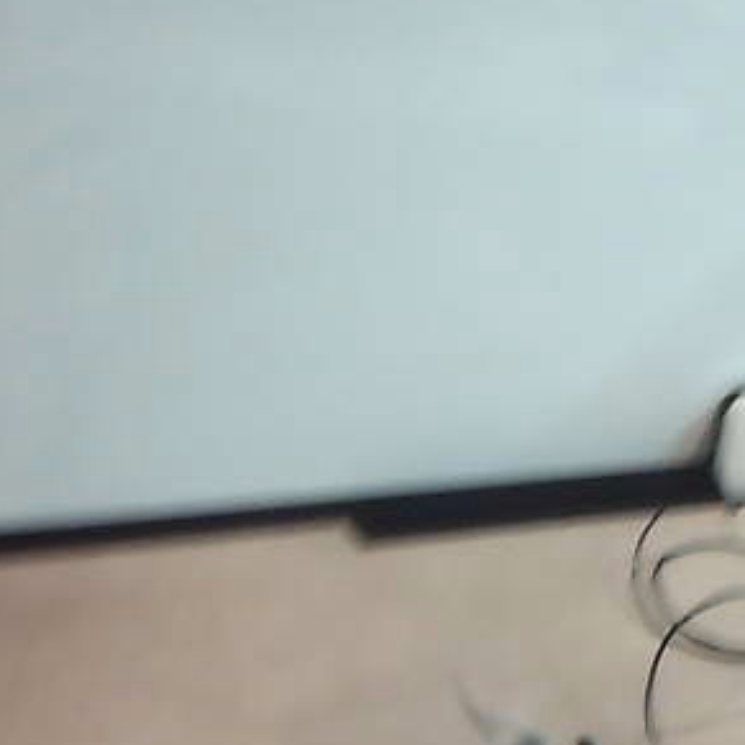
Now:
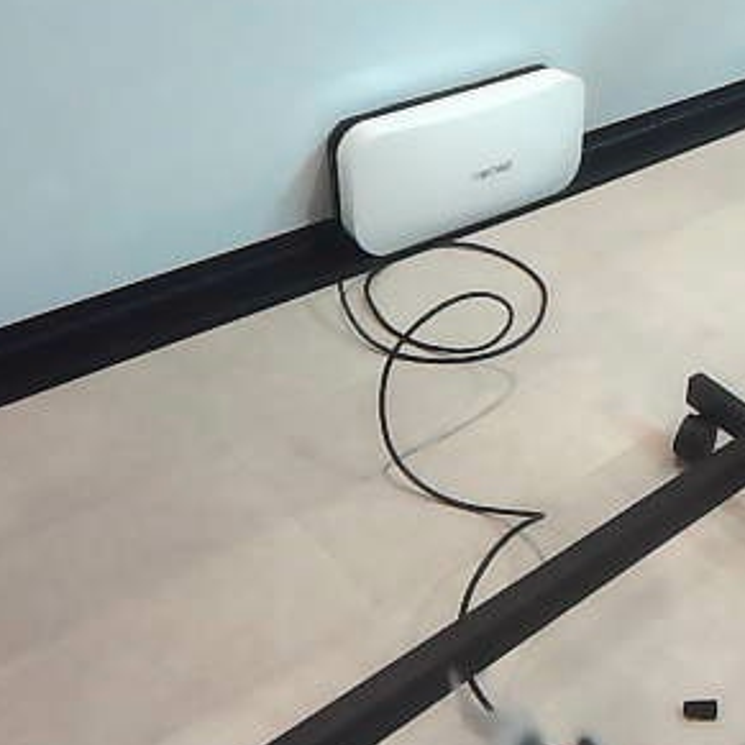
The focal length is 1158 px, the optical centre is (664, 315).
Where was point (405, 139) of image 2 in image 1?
out of view
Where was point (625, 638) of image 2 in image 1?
out of view
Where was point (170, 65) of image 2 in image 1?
[635, 328]
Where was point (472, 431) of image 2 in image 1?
[723, 729]
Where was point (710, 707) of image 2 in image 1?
out of view
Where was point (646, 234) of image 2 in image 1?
out of view
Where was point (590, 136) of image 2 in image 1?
out of view
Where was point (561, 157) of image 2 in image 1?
out of view
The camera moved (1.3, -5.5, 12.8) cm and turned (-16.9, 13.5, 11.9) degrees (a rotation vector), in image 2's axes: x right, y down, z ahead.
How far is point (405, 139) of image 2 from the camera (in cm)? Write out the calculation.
Match in image 1: out of view, so can't triangulate
Depth ≈ 49.1 cm
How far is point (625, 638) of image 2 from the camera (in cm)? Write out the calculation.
Match in image 1: out of view, so can't triangulate
Depth ≈ 117.9 cm
